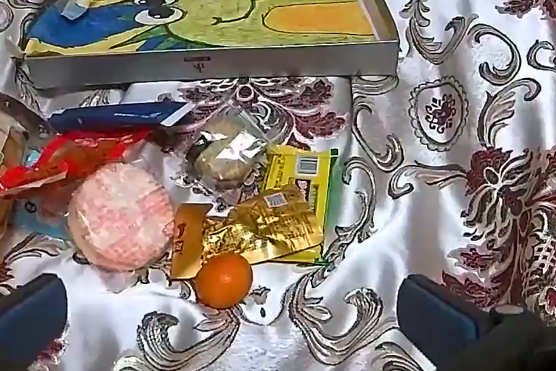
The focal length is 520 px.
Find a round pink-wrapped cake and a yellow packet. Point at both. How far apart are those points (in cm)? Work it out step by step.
Round pink-wrapped cake: at (120, 212), depth: about 34.4 cm
Yellow packet: at (275, 225), depth: about 35.2 cm
Difference across the image: about 10.5 cm
Depth difference = 35.2 - 34.4 = 0.8 cm
Distance = sqrt(difference across the image^2 + depth difference^2) = sqrt(10.5^2 + 0.8^2) = 10.5 cm
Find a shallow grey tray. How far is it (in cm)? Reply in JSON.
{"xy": [364, 58], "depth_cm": 44.7}
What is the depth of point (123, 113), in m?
0.413
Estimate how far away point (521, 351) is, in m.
0.071
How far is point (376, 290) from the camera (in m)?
0.297
